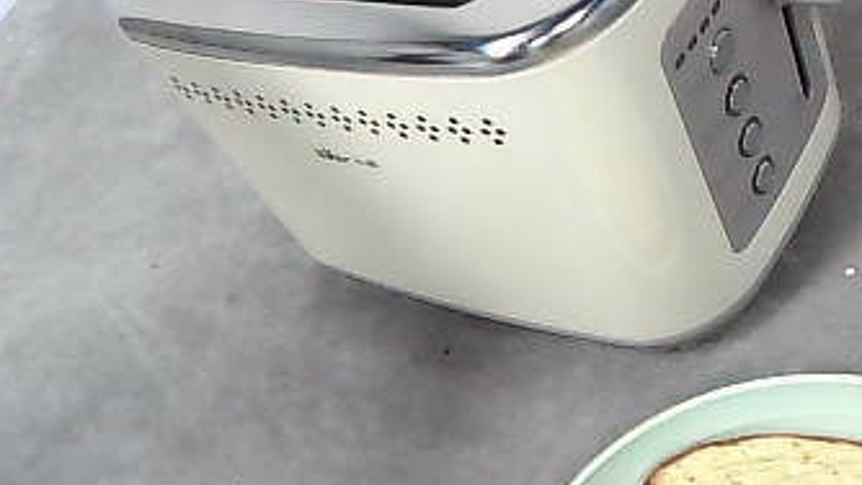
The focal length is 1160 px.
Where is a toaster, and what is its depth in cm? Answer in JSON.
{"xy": [527, 91], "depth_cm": 36.2}
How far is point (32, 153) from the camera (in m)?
0.789
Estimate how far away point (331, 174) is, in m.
0.470
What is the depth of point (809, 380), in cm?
42.1
